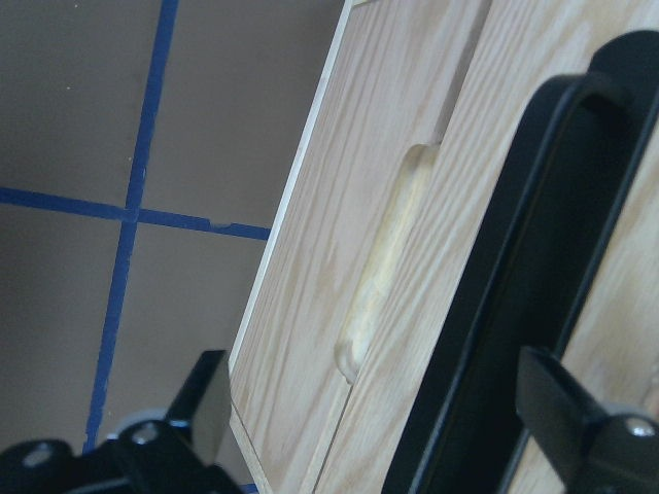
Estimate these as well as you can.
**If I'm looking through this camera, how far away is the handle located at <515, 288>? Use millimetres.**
It's about 146 mm away.

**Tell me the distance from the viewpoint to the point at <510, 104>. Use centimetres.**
Estimated at 19 cm.

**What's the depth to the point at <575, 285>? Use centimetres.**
Around 15 cm.

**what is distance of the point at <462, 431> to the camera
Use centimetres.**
15 cm from the camera.

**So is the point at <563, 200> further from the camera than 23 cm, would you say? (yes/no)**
No

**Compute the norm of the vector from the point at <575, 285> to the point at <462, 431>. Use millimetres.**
I get 59 mm.

